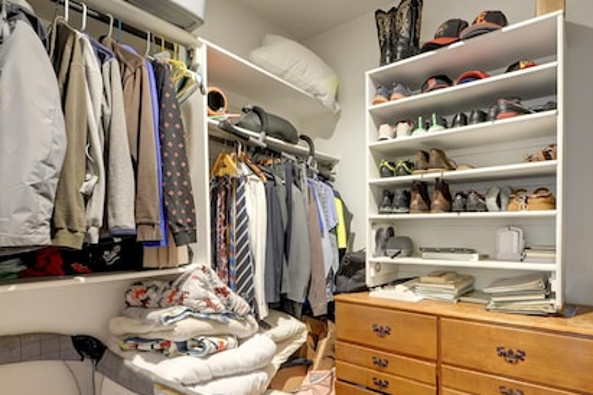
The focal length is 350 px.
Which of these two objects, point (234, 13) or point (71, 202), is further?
point (234, 13)

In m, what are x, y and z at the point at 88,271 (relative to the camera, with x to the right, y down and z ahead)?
(-0.71, 0.27, 1.30)

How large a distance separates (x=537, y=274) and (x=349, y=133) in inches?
58.5

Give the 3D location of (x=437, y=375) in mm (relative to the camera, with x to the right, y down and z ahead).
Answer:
(639, 799, 1394)

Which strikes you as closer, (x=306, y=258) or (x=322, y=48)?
(x=306, y=258)

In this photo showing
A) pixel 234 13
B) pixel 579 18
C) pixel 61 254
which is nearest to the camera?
pixel 61 254

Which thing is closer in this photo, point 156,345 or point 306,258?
point 156,345

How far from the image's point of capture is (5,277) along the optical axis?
3.78 feet

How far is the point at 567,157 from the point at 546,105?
287mm

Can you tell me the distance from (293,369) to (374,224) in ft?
3.15

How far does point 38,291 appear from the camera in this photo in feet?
4.44

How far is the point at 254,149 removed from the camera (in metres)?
2.04

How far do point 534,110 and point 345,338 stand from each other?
1.51 m

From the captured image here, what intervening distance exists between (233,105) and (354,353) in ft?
5.37

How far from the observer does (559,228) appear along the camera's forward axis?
4.29 ft

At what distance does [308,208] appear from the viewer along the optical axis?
1.93m

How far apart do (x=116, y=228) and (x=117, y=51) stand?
0.64 metres

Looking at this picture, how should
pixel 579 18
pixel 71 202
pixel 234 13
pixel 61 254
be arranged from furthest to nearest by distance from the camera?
pixel 234 13 > pixel 579 18 > pixel 61 254 > pixel 71 202

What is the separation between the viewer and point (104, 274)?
1286 mm

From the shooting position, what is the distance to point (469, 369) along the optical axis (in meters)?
1.31

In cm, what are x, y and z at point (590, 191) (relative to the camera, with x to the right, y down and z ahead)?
(145, -3, 153)

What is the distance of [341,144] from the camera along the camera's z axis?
2.53m

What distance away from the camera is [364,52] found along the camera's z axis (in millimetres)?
2459
